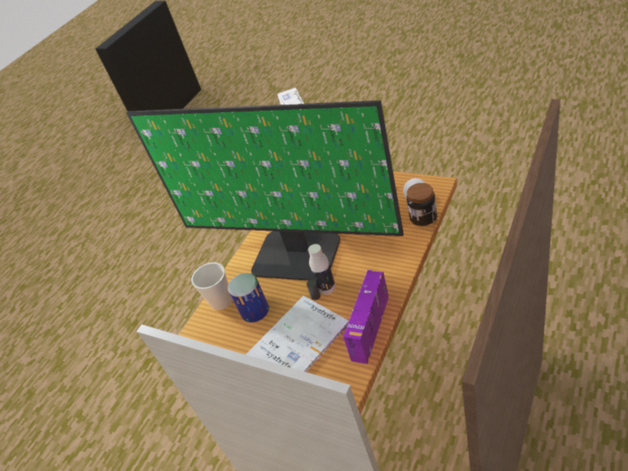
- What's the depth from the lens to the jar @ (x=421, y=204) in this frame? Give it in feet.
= 4.9
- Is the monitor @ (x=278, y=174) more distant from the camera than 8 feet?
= no
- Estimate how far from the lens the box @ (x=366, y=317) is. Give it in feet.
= 4.1
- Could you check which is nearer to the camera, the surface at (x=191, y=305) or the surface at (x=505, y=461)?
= surface at (x=505, y=461)
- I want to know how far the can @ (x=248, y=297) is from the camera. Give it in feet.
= 4.5
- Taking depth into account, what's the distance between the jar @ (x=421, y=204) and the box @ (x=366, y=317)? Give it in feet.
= 1.3
